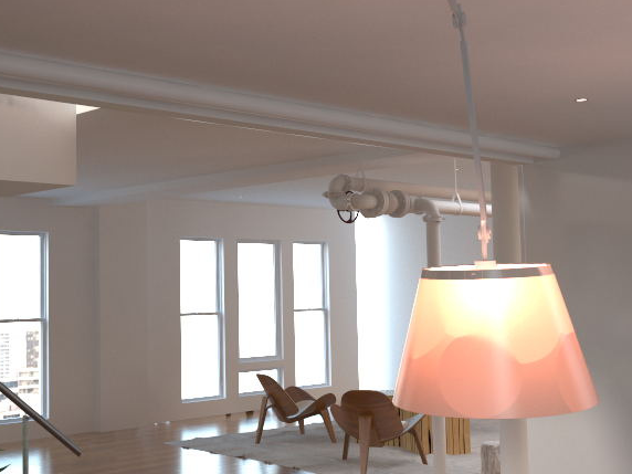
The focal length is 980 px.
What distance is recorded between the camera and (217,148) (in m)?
7.52

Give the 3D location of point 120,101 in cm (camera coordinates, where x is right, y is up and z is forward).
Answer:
(-70, 48, 346)

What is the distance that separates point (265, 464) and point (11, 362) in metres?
3.45

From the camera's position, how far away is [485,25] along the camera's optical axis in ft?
9.35

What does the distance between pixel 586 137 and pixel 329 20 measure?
2.67 meters

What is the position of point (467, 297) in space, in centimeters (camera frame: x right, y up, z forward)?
(25, -10, 165)

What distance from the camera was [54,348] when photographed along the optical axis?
11.1m

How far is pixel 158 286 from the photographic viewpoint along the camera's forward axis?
40.1ft

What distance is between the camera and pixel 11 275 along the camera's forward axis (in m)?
10.9

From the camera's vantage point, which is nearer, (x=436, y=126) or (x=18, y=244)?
(x=436, y=126)

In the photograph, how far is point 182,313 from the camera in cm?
1264

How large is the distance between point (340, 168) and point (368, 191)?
90 centimetres

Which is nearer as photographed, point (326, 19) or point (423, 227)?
point (326, 19)

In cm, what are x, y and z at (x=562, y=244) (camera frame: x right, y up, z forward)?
(132, -4, 531)

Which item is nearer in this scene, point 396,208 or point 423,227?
point 396,208

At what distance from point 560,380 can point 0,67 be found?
2043mm

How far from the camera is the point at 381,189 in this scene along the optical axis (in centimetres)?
740

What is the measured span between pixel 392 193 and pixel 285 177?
1600 mm

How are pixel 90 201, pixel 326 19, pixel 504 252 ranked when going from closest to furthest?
pixel 326 19 < pixel 504 252 < pixel 90 201

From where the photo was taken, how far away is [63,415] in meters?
11.1

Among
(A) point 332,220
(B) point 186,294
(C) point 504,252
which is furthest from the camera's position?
(A) point 332,220

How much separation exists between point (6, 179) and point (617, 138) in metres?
3.38

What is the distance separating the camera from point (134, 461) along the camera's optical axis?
30.7 feet
